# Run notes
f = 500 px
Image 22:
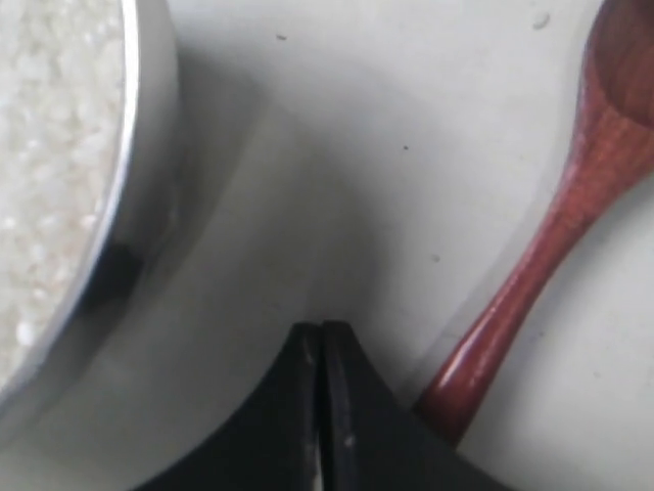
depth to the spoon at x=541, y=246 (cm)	11
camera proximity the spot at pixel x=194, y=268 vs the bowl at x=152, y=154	bowl at x=152, y=154
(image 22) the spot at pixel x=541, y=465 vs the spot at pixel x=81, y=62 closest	spot at pixel x=81, y=62
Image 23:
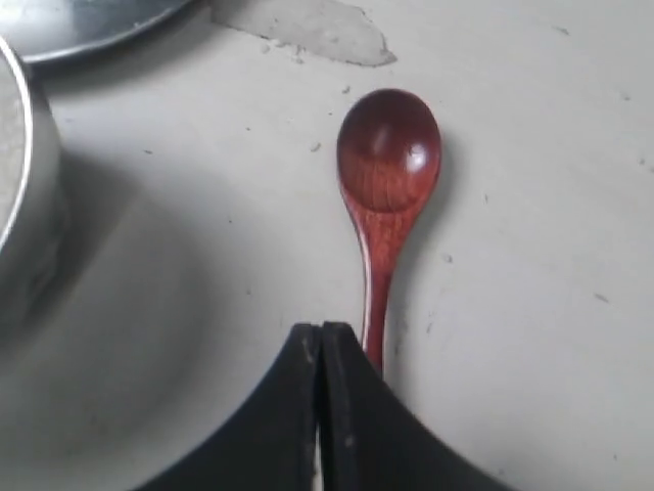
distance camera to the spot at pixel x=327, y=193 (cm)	20
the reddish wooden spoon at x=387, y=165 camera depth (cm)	19
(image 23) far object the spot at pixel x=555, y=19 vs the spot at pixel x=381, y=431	spot at pixel x=555, y=19
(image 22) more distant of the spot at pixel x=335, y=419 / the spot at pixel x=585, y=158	spot at pixel x=585, y=158
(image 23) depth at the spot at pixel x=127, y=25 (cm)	21
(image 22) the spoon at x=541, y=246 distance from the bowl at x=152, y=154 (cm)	8
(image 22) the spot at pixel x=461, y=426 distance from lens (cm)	11
